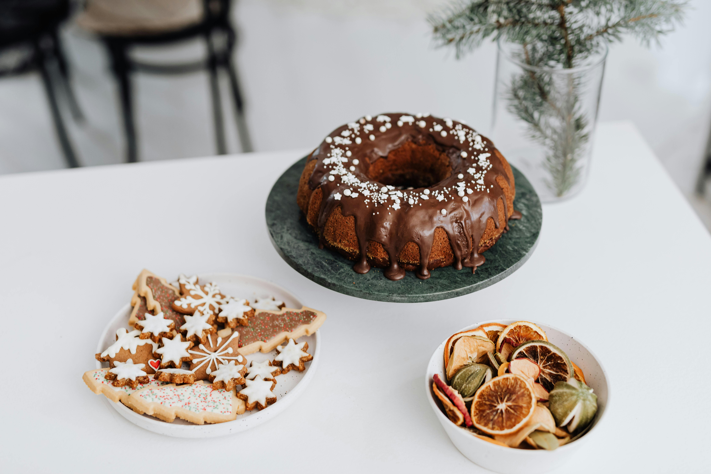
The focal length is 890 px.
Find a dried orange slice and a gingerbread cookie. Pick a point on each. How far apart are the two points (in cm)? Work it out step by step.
Dried orange slice: pixel (503, 404), depth ≈ 82.2 cm
Gingerbread cookie: pixel (186, 403), depth ≈ 85.8 cm
Offset across the image ≈ 30.0 cm
Depth offset = 85.8 − 82.2 = 3.6 cm
Straight-line distance = √(offset across the image² + depth offset²) = √(30.0² + 3.6²) = 30.2 cm
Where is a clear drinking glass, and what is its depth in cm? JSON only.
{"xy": [546, 119], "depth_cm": 112.7}
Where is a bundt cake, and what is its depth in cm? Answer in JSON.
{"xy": [407, 192], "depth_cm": 94.6}
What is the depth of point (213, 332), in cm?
94.3
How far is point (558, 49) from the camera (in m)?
1.08
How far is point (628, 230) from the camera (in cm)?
113.2
